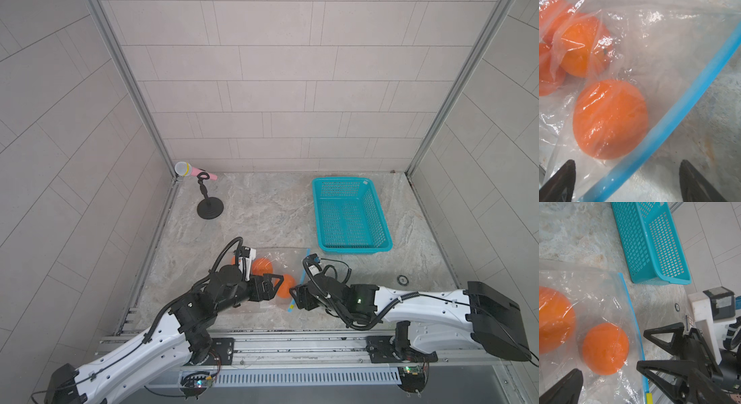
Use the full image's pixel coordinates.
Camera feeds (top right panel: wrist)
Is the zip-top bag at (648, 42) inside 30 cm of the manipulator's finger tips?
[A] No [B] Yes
[B] Yes
